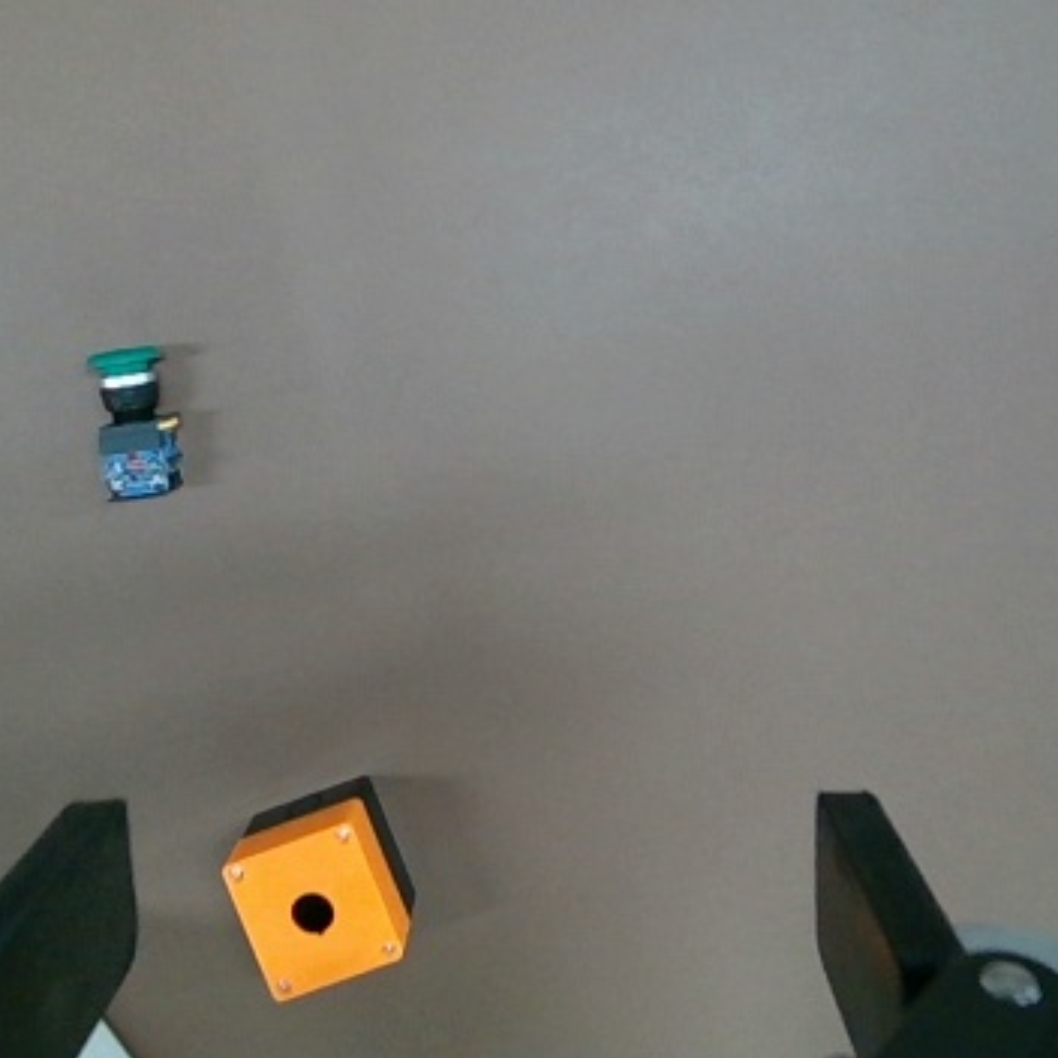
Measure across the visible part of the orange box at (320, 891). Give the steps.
Actual size ≈ 9.2 cm
Endpoints: (287, 806), (353, 974)
Size in pixels = √((353 − 287)² + (974 − 806)²) = 180 px
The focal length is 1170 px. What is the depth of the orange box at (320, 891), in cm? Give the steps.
Depth = focal length × actual size ÷ size in pixels = 1170 × 9.2 ÷ 180 = 59.8 cm
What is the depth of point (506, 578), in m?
0.64
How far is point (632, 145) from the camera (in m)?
0.62
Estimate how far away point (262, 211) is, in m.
0.63
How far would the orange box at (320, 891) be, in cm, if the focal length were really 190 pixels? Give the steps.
Depth = focal length × actual size ÷ size in pixels = 190 × 9.2 ÷ 180 = 9.7 cm
